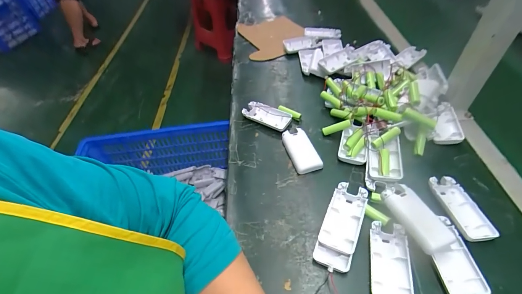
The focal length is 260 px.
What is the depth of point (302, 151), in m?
0.438
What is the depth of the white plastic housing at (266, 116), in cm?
50.1
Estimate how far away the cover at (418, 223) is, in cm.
34.5
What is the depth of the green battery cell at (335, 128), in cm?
45.8
